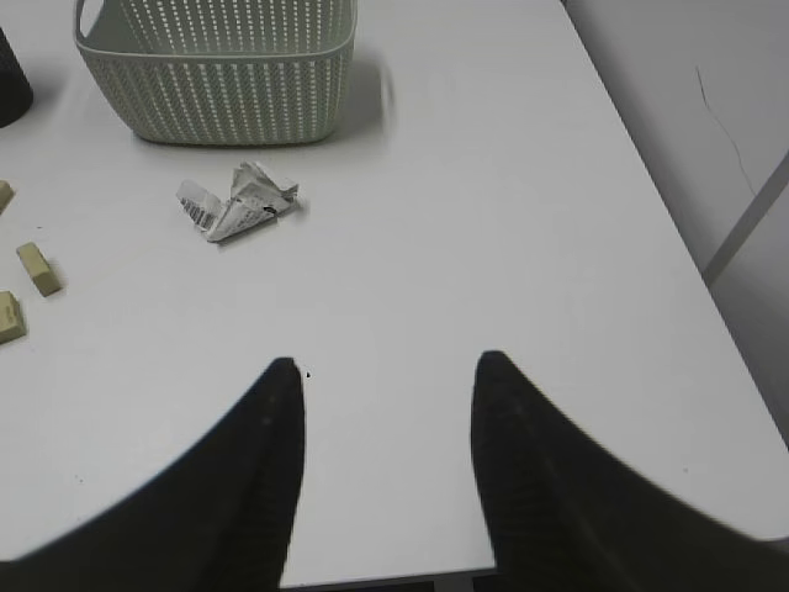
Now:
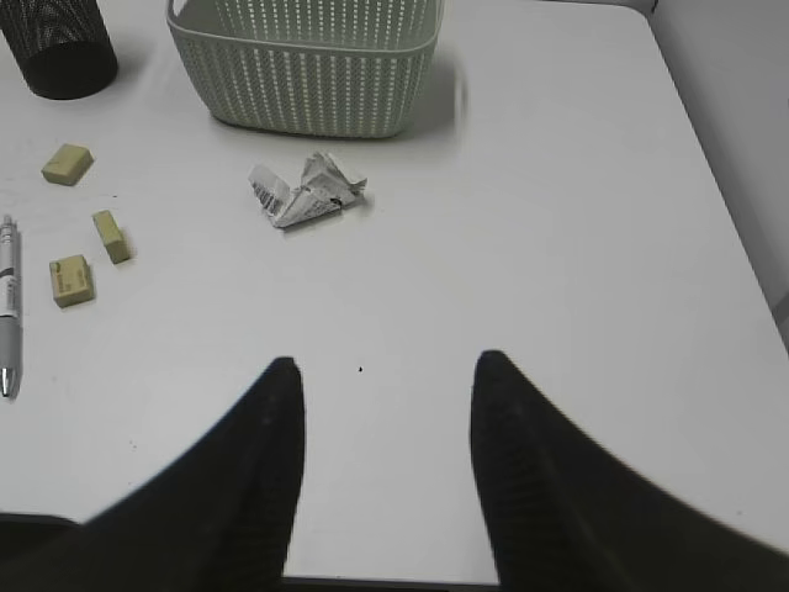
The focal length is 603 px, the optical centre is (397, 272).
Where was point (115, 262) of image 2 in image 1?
[45, 294]
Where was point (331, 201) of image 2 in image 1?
[264, 210]
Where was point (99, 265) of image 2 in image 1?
[28, 300]
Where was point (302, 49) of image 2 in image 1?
[219, 60]
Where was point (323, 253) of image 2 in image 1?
[261, 263]
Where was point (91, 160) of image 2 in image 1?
[12, 193]
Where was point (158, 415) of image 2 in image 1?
[103, 446]
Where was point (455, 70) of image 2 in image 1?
[379, 67]
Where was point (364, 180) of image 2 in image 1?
[295, 186]
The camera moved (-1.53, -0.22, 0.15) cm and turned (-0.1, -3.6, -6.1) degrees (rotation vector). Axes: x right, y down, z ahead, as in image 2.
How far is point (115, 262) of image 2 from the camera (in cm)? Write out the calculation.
Same point in image 1: (45, 294)
Lens distortion: small
Without the rotation = (45, 294) rotated by (0.1, 3.6, 6.1) degrees = (94, 258)
Disparity in x = 94 - 115 = -21 px
Pixels from centre = 94 - 397 = -303 px
Depth = (focal length * move right - pixels from centre * move ahead) / disparity = (603 * (-1.53) - (-303) * 0.15) / (-21) = (-922.59 - (-45.45)) / (-21) = -877.14 / (-21) = 41.8 cm
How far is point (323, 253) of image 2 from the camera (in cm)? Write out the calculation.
Same point in image 1: (261, 263)
Lens distortion: small
Without the rotation = (261, 263) rotated by (0.1, 3.6, 6.1) degrees = (302, 250)
Disparity in x = 302 - 323 = -21 px
Pixels from centre = 302 - 397 = -95 px
Depth = (focal length * move right - pixels from centre * move ahead) / disparity = (603 * (-1.53) - (-95) * 0.15) / (-21) = (-922.59 - (-14.25)) / (-21) = -908.34 / (-21) = 43.3 cm
